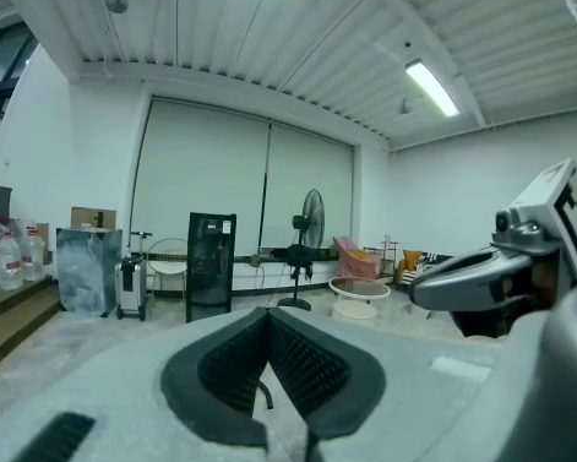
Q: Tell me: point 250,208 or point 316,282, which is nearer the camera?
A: Point 250,208.
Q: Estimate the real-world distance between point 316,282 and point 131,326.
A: 2.51 m.
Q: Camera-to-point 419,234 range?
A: 3.14 m.
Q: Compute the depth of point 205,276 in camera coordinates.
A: 1.41 m.
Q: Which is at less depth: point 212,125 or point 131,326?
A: Point 131,326.
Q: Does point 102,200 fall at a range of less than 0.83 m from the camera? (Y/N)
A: N.
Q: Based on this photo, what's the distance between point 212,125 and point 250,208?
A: 1.31 m.
